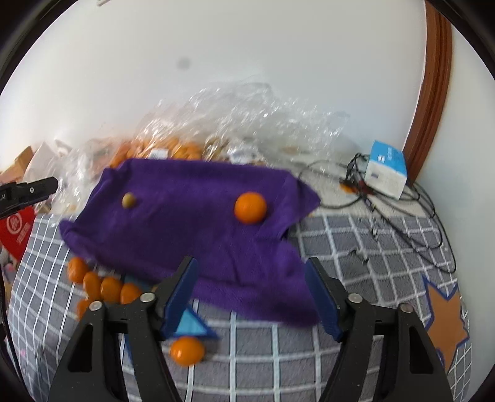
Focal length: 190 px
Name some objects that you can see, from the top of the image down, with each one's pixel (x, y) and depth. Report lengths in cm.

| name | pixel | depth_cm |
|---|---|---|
| clear plastic bag | [243, 123] | 34.5 |
| orange fruit | [170, 143] | 35.6 |
| orange fruit | [192, 147] | 36.0 |
| orange fruit | [179, 152] | 34.5 |
| orange fruit | [193, 156] | 35.0 |
| blue and white box | [386, 173] | 29.1 |
| small brown ball | [129, 200] | 26.8 |
| orange fruit | [250, 207] | 24.0 |
| purple cloth | [142, 218] | 26.3 |
| orange fruit | [110, 288] | 16.4 |
| orange fruit | [130, 292] | 16.4 |
| orange fruit | [186, 351] | 13.1 |

